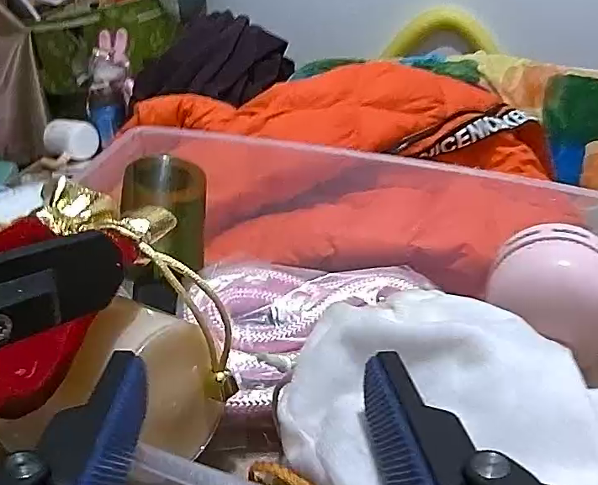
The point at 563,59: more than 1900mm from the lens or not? No
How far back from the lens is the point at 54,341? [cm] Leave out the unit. 12.5
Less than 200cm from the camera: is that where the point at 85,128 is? Yes
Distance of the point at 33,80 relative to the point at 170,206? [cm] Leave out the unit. 180.0
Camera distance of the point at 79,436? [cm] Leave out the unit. 8.2
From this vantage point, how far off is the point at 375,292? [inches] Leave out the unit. 8.6
